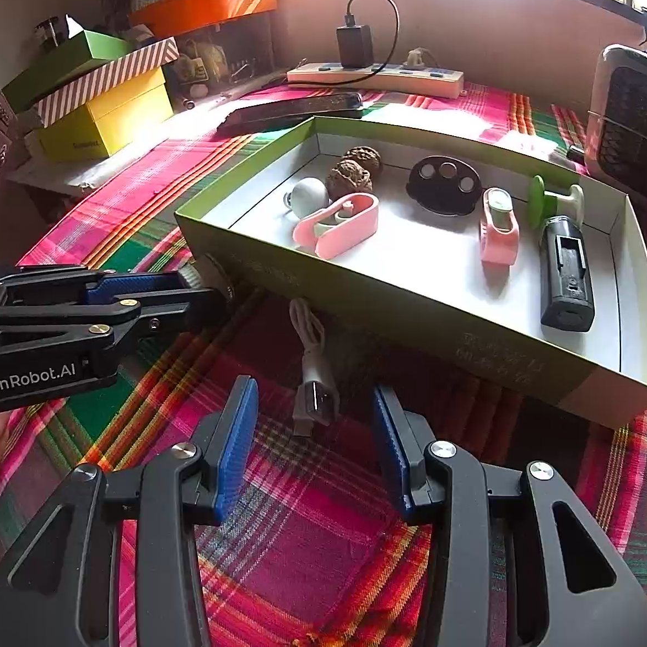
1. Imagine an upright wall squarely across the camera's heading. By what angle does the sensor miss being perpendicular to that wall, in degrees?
Around 37°
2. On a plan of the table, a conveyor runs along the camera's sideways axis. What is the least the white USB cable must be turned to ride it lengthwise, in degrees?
Around 86°
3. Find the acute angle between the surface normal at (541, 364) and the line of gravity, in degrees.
Around 89°
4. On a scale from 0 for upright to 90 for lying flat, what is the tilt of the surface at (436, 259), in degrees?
Around 89°
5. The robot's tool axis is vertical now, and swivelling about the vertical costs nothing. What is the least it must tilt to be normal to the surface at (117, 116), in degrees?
Around 84°
